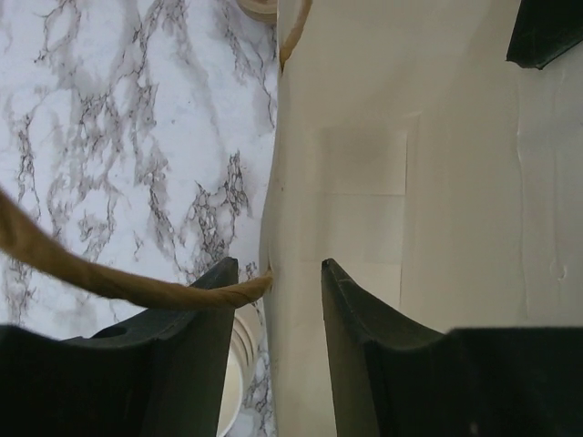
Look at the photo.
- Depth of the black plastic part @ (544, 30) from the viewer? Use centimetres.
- Maybe 13.7 centimetres.
